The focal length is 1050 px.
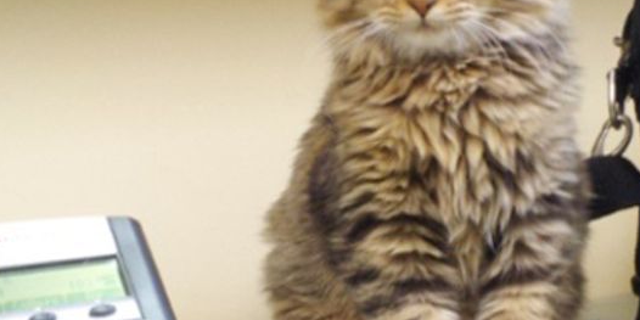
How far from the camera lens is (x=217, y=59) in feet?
3.33

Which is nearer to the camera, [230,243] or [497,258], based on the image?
[497,258]

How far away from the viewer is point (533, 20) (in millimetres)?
867

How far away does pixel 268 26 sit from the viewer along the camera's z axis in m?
1.03

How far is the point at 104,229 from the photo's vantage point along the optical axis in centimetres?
74

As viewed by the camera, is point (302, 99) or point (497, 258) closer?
point (497, 258)

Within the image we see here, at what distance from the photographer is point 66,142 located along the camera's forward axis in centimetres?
100

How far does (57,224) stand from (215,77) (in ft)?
1.02

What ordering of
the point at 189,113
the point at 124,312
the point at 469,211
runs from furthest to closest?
the point at 189,113 → the point at 469,211 → the point at 124,312

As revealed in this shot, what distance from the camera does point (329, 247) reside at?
0.84 metres

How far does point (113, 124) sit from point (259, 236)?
0.18 meters

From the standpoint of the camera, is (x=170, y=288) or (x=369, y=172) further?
(x=170, y=288)

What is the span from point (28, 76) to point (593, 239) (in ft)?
1.93

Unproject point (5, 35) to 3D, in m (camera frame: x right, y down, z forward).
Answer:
(-0.28, -0.11, 0.97)

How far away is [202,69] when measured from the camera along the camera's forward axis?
1.01 meters

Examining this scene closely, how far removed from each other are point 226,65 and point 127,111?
104 mm

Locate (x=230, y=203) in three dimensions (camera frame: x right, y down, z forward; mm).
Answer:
(-87, 43, 1035)

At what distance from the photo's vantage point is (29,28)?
0.98 meters

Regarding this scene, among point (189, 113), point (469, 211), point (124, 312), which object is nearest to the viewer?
point (124, 312)

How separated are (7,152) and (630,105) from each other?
607mm

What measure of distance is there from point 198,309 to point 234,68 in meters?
0.24

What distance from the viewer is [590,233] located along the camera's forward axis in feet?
3.25

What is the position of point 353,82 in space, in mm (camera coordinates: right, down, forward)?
(28, -65, 880)
